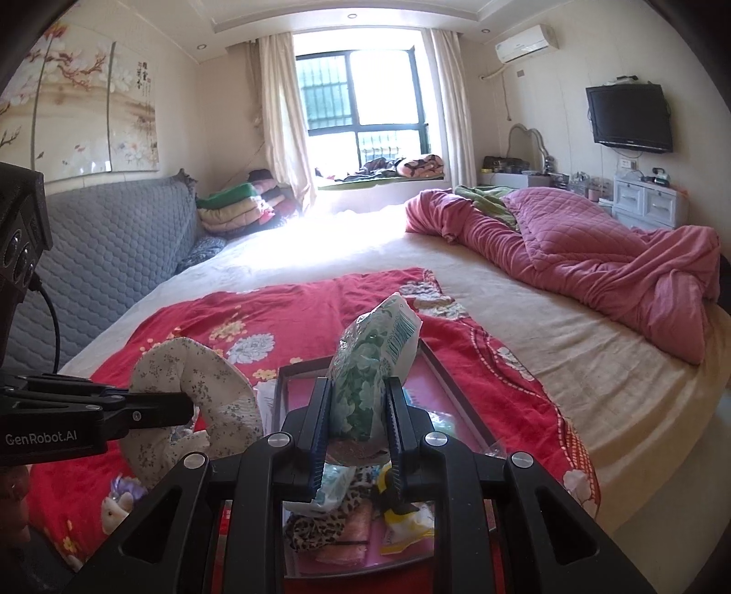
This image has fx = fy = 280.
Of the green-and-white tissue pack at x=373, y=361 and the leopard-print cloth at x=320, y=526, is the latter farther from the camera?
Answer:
yep
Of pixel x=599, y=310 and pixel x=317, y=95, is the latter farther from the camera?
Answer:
yep
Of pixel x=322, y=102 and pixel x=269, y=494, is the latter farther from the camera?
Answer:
nope
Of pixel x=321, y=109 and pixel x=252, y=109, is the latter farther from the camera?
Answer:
nope
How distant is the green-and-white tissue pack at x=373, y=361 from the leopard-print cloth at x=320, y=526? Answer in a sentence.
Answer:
As the crow flies, the leopard-print cloth at x=320, y=526 to the green-and-white tissue pack at x=373, y=361 is 0.17 m.
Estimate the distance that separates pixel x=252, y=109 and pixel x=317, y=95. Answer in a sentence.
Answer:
The direct distance between pixel x=252, y=109 and pixel x=317, y=95 works out to 1.05 m.
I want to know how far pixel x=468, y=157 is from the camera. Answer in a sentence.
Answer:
From the viewpoint of this photo, pixel x=468, y=157 is 2.57 m away.
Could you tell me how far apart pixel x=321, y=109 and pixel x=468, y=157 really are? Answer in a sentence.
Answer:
Pixel x=468, y=157 lies at a distance from pixel x=321, y=109 of about 1.94 m.
